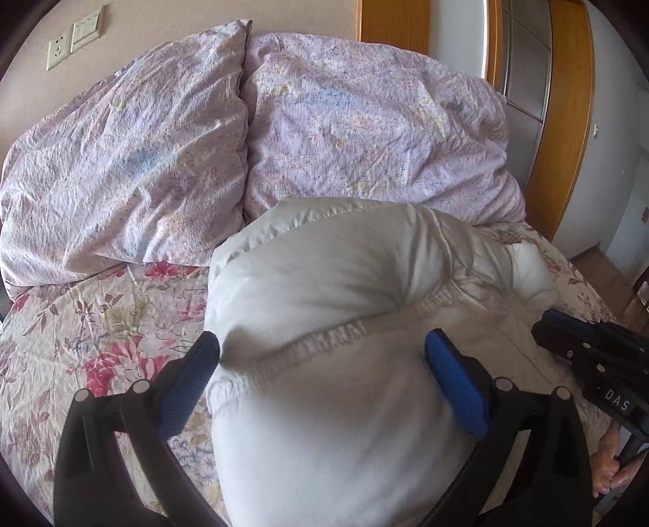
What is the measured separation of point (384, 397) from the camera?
9.2 centimetres

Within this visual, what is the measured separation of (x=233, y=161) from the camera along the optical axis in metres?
0.295

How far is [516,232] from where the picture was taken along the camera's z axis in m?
0.409

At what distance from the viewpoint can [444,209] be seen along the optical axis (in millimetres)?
360

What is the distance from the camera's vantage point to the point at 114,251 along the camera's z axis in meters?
0.257

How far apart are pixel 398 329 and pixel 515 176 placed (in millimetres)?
1506

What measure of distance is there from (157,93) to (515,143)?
147.4 centimetres

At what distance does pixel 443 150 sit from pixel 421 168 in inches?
1.97

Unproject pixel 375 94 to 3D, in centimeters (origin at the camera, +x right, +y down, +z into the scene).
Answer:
(7.3, -24.2, 28.8)

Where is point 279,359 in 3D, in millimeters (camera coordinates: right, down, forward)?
(-19, 40, 99)

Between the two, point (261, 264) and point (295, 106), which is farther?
point (295, 106)

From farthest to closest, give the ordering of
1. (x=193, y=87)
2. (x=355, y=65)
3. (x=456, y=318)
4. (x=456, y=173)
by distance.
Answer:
(x=456, y=173) → (x=355, y=65) → (x=193, y=87) → (x=456, y=318)

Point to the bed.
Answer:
[81,324]

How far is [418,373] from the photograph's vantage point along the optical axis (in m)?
0.101

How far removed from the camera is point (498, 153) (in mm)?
382

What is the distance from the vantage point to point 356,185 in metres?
0.330

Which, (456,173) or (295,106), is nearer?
(295,106)

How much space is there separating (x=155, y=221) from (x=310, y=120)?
0.244m
